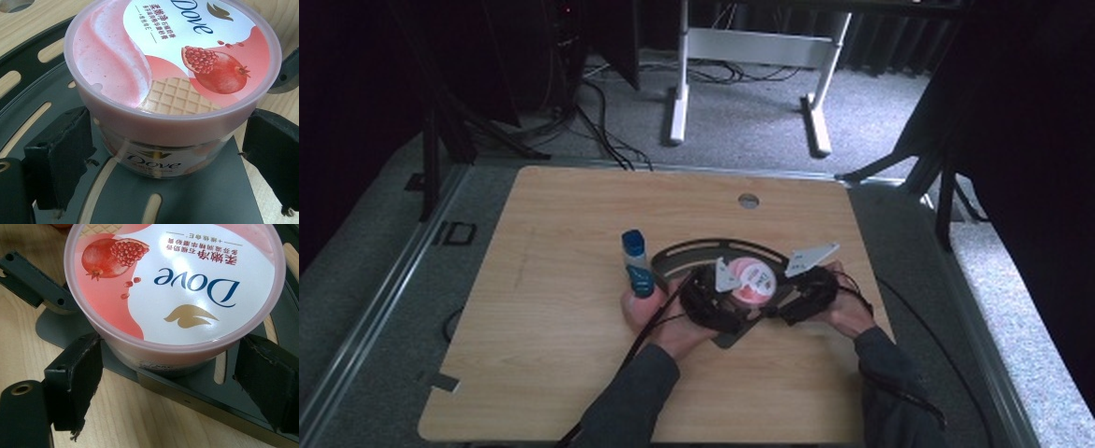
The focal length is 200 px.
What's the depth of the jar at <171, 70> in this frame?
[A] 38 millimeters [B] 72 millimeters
[B] 72 millimeters
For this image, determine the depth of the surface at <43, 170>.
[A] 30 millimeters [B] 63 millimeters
[B] 63 millimeters
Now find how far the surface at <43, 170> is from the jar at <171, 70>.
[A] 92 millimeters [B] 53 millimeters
[B] 53 millimeters
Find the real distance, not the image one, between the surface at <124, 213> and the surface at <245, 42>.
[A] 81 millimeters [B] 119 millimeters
[B] 119 millimeters
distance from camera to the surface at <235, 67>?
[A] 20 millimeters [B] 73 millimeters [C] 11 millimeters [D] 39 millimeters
[B] 73 millimeters
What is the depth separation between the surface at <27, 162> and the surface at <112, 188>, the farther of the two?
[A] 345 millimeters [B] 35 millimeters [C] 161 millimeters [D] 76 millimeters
[D] 76 millimeters
